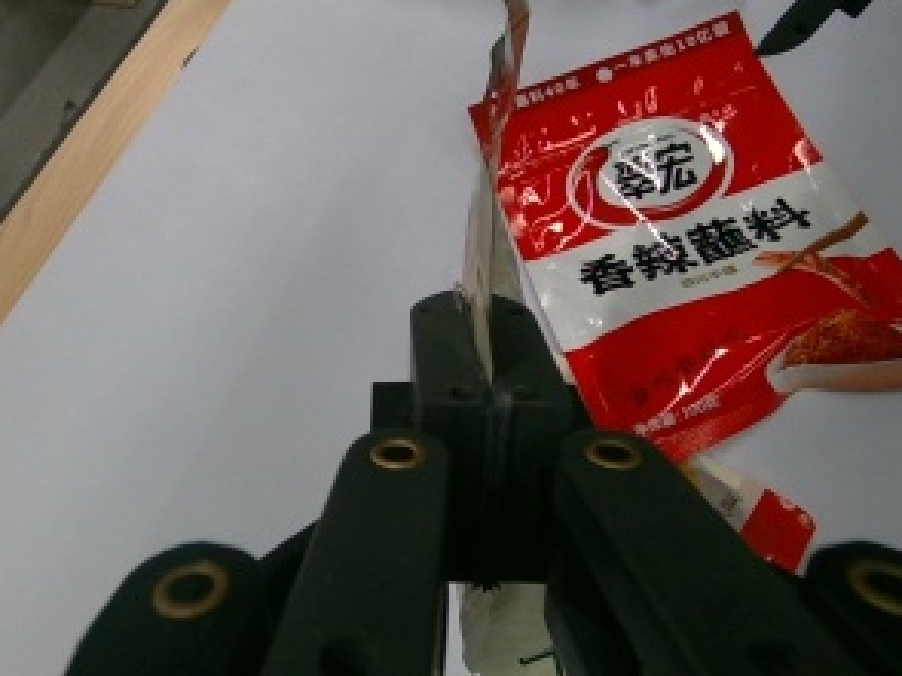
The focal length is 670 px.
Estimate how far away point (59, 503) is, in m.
0.354
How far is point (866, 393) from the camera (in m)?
0.283
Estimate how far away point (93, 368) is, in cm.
38.8
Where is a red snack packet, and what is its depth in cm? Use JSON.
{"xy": [729, 289], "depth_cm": 30.2}
